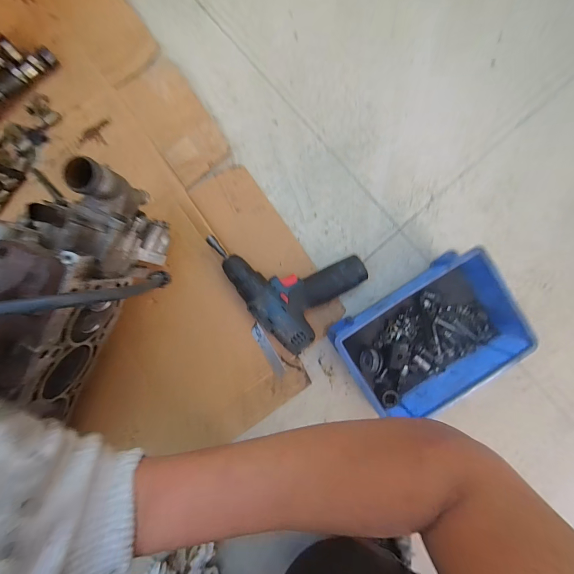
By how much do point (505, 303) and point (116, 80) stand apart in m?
0.712

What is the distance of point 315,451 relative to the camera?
234 mm

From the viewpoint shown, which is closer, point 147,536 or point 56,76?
point 147,536

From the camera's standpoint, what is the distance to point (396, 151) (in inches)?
20.91

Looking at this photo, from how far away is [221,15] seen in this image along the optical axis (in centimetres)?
53.3

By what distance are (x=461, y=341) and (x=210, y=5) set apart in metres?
0.694

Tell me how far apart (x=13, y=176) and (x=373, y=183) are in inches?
23.48

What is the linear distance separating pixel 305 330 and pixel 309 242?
152mm

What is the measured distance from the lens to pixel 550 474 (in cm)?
52.8

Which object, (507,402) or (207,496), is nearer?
(207,496)

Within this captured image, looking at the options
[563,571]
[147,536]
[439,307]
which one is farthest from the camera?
[439,307]

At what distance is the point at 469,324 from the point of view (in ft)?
1.686

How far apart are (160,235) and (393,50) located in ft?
1.626

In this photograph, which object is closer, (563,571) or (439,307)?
(563,571)

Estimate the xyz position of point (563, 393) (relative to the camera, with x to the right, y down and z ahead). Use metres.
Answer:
(0.454, 0.174, 0.523)

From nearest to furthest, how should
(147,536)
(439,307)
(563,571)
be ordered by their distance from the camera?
(563,571) < (147,536) < (439,307)

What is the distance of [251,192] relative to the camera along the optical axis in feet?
1.737

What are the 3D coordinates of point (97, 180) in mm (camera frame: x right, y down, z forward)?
(-184, -104, 310)

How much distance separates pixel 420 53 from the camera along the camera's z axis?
1.787ft

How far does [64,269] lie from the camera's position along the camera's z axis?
30.2 centimetres

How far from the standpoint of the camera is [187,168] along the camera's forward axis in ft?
1.723

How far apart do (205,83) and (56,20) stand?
28.6cm

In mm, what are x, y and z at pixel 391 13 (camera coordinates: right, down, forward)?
(176, -462, 538)
